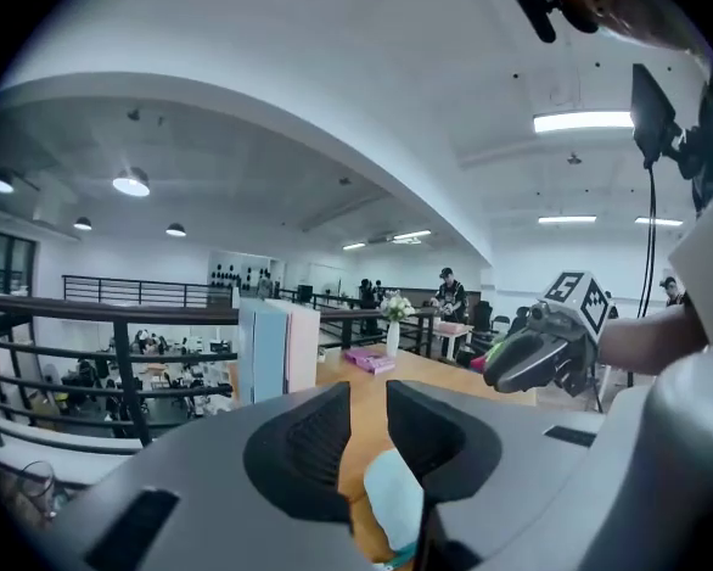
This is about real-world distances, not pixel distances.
Question: How distant is the spot at (292,182) from the spot at (203,216)?
Answer: 300 cm

Question: How distant is the spot at (237,178) from the spot at (278,154)?
Answer: 137 cm

Question: How distant is the spot at (366,329) from the spot at (433,403)?
Answer: 310 cm

Question: At what distance from the camera does the spot at (237,178) appear?
Answer: 340 cm

Question: Given the spot at (292,182) and the spot at (433,403), return the one farther from the camera.
Answer: The spot at (292,182)

